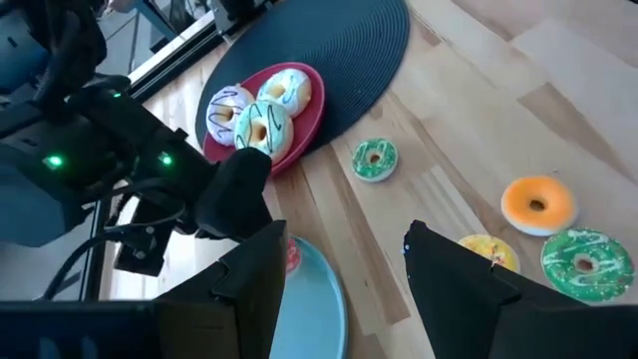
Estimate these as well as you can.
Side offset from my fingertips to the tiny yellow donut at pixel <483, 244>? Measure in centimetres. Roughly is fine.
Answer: Just about 12 centimetres to the right.
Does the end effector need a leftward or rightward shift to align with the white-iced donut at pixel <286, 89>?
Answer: Left.
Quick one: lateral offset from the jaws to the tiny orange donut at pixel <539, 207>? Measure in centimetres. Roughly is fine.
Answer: 16 centimetres to the right.
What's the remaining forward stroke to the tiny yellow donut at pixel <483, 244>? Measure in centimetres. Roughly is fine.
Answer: Around 12 centimetres forward.
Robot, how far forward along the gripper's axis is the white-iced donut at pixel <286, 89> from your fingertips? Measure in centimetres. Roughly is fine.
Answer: 36 centimetres ahead.
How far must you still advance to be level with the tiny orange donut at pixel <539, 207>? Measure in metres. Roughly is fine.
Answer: I'd say 0.13 metres.
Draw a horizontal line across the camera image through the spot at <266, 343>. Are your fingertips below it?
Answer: No.
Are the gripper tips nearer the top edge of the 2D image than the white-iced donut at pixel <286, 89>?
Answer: No.
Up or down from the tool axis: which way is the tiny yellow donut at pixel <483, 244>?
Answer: It's down in the gripper's frame.
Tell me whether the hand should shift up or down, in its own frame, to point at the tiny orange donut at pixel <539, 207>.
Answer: The gripper should go down.
